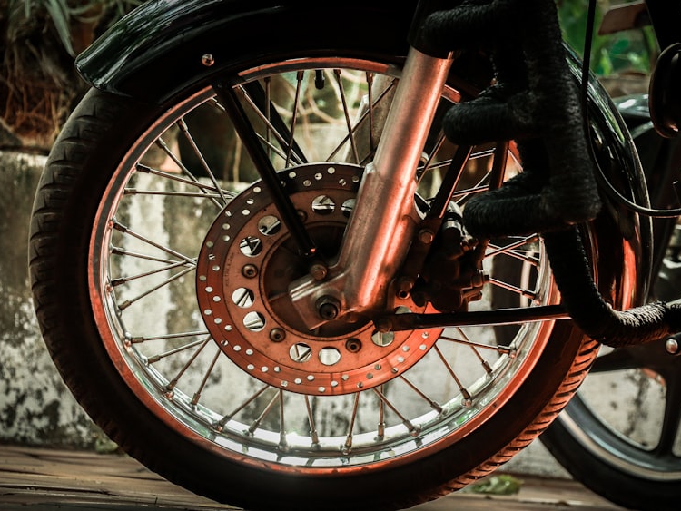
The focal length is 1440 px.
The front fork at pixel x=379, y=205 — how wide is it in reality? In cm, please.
7 centimetres
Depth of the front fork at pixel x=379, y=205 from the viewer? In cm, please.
152 centimetres
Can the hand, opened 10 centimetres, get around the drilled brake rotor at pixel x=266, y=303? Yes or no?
no
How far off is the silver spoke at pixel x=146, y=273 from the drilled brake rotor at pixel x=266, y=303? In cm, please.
18 centimetres
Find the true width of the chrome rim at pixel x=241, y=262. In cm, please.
51 centimetres
